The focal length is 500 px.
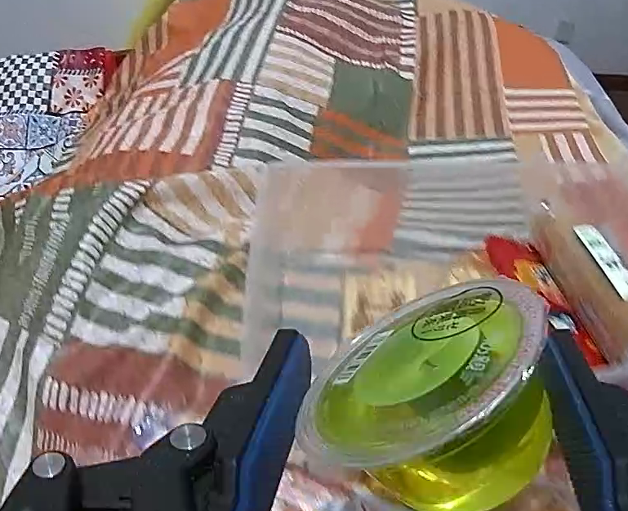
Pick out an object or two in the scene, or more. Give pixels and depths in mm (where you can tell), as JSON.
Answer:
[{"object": "patchwork bedspread", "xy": [296, 77], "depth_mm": 555}, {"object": "clear plastic box", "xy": [337, 216]}, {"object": "green jelly cup", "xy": [435, 404]}]

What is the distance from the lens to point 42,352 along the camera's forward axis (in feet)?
0.922

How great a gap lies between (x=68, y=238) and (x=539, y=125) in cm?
52.4

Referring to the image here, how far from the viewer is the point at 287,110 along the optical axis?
1.757 ft

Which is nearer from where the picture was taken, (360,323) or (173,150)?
(360,323)

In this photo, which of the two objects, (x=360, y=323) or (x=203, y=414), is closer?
(x=360, y=323)

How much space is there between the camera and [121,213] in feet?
1.109

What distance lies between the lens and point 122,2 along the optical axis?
1340 millimetres

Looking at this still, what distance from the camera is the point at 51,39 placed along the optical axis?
136.5 cm

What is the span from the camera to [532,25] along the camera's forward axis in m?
1.589

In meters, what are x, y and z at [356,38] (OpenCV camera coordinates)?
(0.049, -0.295, 0.641)

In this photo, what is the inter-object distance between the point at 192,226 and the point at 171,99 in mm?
247

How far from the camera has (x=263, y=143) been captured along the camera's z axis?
0.506 m

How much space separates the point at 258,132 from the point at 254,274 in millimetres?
302

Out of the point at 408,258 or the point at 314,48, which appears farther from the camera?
the point at 314,48

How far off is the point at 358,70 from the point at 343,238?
1.120 ft

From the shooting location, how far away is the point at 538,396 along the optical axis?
0.102m

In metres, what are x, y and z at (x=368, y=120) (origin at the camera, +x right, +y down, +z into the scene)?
(0.062, -0.158, 0.573)
